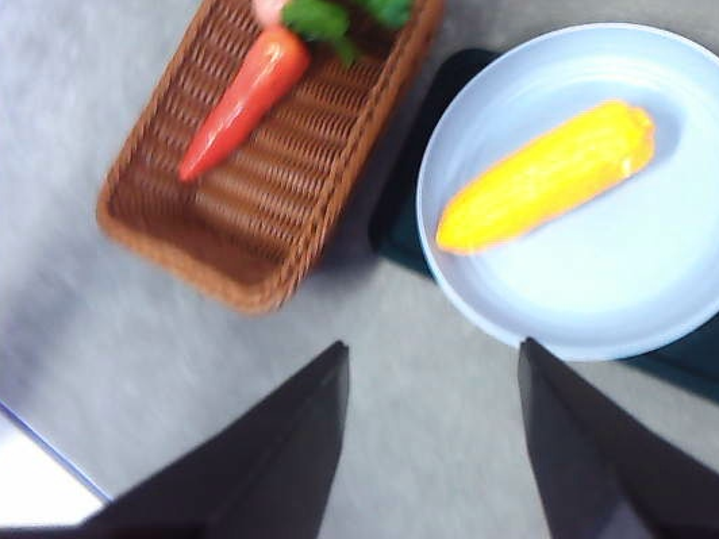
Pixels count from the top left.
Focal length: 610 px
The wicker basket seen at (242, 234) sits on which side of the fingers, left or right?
left
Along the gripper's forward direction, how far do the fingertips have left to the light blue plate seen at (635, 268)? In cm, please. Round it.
20 centimetres
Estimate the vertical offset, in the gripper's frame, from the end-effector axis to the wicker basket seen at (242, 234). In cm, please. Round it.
10 centimetres down
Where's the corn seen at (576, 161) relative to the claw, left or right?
right
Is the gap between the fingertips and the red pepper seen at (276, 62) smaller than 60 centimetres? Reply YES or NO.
YES
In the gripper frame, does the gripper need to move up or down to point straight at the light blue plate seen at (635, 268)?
down
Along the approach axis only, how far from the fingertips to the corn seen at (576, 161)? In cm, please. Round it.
21 centimetres
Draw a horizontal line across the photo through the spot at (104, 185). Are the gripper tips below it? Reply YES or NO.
YES
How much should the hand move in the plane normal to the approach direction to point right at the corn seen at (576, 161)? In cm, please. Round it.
8 centimetres to the right, 2 centimetres down
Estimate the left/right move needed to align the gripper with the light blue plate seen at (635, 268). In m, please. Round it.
0.11 metres to the right
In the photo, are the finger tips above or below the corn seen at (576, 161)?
below
